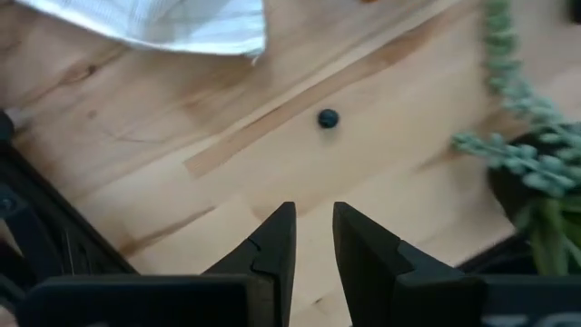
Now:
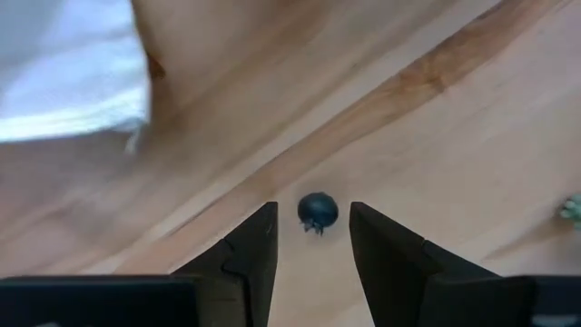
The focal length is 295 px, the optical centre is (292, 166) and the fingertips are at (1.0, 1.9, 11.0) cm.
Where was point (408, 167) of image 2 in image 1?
[374, 103]
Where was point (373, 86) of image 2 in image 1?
[359, 57]
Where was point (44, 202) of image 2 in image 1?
[182, 97]
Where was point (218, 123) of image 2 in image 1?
[287, 63]
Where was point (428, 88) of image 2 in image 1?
[385, 62]
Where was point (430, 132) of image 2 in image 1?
[386, 85]
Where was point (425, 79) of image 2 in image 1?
[383, 57]
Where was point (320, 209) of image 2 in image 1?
[330, 116]
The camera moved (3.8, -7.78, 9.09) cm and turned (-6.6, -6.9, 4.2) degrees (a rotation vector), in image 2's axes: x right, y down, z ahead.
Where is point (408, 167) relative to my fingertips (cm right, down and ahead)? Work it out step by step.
In image 1: (374, 103)
Lens distortion: small
With the camera's turn undone = (374, 103) rotated by (6.6, 6.9, -4.2) degrees = (411, 55)
Parallax in y = 55 − 167 = -112 px
Pixels from centre = 55 − 166 = -111 px
Depth = (focal length × move down − pixels from centre × move ahead) ÷ parallax = (295 × (-7.78) − (-111) × 9.09) ÷ (-112) = (-2295.1 − (-1008.99)) ÷ (-112) = -1286.11 ÷ (-112) = 11.5 cm
Right of the camera = (x − centre x) × depth ÷ focal length = (408 − 292) × 11.5 ÷ 295 = 4.5 cm
Down from the camera = (y − centre y) × depth ÷ focal length = (167 − 166) × 11.5 ÷ 295 = 0.0 cm
From the fingertips = (right, down, depth) − fingertips = (4.5, 0.0, 11.5) − (1.0, 1.9, 11.0) = (3.5, -1.9, 0.5) cm
Is that point where the fingertips would close? maybe
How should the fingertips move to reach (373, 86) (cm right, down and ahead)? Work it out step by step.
In image 1: (359, 57)
Lens distortion: small
With the camera's turn undone = (359, 57) rotated by (6.6, 6.9, -4.2) degrees = (392, 5)
Parallax in y = 5 − 86 = -81 px
Pixels from centre = 5 − 166 = -161 px
Depth = (focal length × move down − pixels from centre × move ahead) ÷ parallax = (295 × (-7.78) − (-161) × 9.09) ÷ (-81) = (-2295.1 − (-1463.49)) ÷ (-81) = -831.61 ÷ (-81) = 10.3 cm
Right of the camera = (x − centre x) × depth ÷ focal length = (373 − 292) × 10.3 ÷ 295 = 2.8 cm
Down from the camera = (y − centre y) × depth ÷ focal length = (86 − 166) × 10.3 ÷ 295 = -2.8 cm
From the fingertips = (right, down, depth) − fingertips = (2.8, -2.8, 10.3) − (1.0, 1.9, 11.0) = (1.8, -4.7, -0.7) cm
Is that point where the fingertips would close? no
